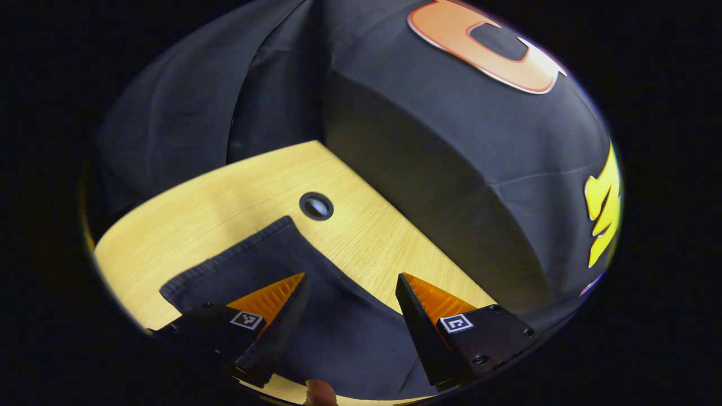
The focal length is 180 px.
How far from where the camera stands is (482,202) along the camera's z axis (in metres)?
0.240

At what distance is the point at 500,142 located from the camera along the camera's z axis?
0.597 feet

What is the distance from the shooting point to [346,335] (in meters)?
0.145

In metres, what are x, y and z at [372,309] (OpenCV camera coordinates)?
(0.015, 0.140, 0.183)

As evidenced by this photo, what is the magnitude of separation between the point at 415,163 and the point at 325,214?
165 mm

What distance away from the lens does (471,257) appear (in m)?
0.318

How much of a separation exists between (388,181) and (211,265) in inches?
11.96

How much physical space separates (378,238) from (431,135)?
19.4 centimetres

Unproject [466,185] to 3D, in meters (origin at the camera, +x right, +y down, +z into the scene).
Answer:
(0.163, -0.037, 0.240)

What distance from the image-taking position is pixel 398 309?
20.2 centimetres

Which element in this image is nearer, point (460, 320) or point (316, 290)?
point (460, 320)

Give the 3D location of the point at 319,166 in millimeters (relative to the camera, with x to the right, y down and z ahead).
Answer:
(-74, -84, 320)

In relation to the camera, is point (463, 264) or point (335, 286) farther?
point (463, 264)

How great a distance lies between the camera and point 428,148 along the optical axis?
0.788 feet

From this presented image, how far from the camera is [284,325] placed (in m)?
0.073

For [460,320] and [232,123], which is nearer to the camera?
[460,320]

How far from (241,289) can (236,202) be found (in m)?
0.120

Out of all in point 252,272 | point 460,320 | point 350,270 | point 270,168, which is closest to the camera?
point 460,320

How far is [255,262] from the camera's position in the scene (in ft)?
0.502

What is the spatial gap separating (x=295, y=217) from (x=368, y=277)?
0.421 feet

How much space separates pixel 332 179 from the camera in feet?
1.029

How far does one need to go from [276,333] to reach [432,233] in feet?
1.090

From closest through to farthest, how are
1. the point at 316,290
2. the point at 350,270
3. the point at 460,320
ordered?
the point at 460,320, the point at 316,290, the point at 350,270
